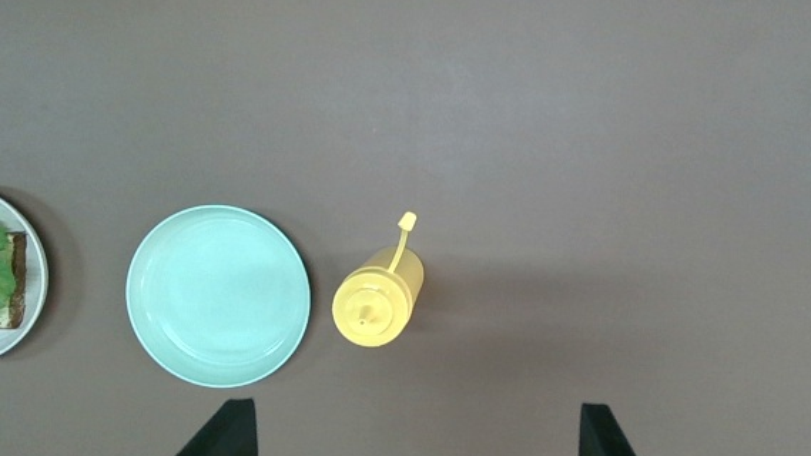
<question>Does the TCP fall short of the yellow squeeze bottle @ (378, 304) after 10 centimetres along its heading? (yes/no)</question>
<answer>yes</answer>
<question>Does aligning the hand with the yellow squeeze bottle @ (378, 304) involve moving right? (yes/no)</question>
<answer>no</answer>
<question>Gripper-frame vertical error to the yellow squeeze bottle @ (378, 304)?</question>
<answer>4.1 centimetres down</answer>
